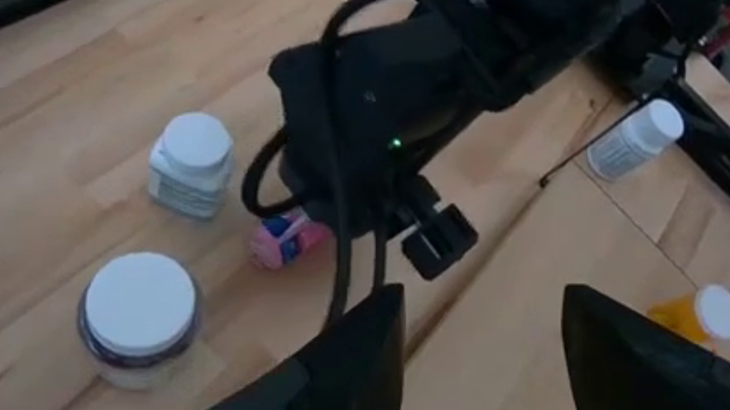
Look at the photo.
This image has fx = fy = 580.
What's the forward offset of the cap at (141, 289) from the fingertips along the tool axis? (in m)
0.163 m

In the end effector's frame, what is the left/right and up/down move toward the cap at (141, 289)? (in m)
left by 0.160 m / down by 0.080 m

